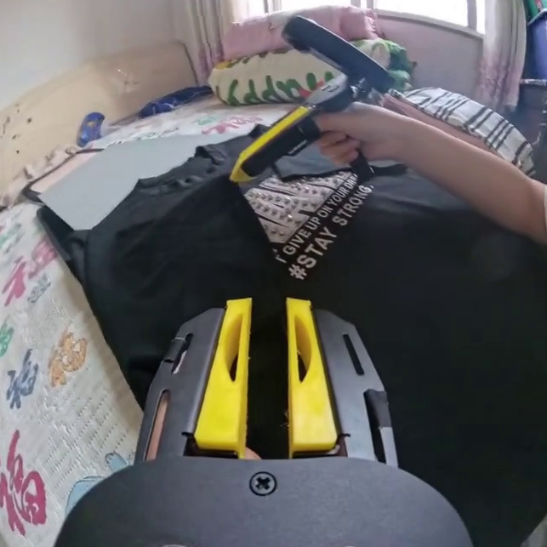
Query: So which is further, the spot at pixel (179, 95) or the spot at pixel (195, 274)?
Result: The spot at pixel (179, 95).
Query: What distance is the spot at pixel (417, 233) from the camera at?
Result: 28.7 cm.
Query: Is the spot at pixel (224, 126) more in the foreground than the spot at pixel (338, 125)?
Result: No.
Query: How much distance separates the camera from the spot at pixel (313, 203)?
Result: 34.5 cm.
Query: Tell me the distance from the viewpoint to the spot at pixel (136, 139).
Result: 101.9 cm.
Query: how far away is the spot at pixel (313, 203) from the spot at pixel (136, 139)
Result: 118.3 cm.
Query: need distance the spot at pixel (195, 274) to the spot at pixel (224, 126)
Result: 76.7 cm.
